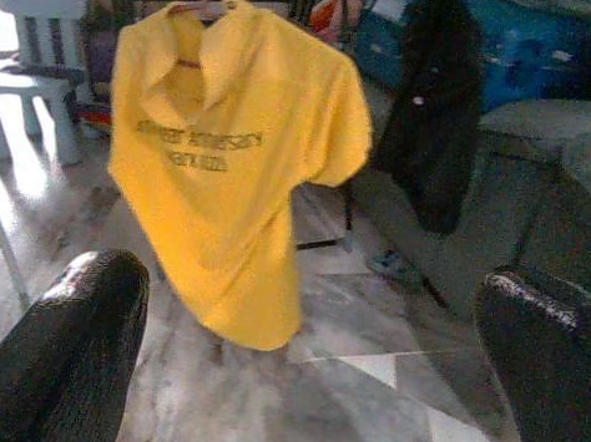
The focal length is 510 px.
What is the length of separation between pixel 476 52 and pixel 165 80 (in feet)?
1.809

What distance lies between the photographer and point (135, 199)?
34.69 inches

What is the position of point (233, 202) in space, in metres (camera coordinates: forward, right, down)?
(0.822, -0.099, -0.030)

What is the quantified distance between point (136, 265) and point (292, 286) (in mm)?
822

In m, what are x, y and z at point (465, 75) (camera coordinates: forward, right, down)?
(0.957, 0.311, -0.266)

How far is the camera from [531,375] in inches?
3.26

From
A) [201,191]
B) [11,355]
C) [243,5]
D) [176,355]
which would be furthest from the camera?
[176,355]

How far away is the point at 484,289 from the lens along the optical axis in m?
0.103

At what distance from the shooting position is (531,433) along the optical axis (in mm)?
84

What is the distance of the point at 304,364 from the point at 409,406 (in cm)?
23.0

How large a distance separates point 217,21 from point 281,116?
0.148 metres

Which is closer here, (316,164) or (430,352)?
(316,164)

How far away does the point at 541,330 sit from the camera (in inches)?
3.21

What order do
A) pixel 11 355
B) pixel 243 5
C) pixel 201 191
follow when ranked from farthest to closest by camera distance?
1. pixel 201 191
2. pixel 243 5
3. pixel 11 355

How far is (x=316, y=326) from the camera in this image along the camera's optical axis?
1175mm

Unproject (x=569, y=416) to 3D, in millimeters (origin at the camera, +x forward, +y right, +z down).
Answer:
(74, 40, 29)

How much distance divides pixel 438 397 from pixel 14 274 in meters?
0.998

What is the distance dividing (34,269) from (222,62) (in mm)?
881

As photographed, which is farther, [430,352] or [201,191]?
[430,352]

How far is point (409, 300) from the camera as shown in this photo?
4.188 ft

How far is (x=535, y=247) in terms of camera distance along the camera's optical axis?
95.2 cm

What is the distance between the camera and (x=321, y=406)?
3.269 feet

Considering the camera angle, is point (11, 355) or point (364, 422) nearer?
point (11, 355)
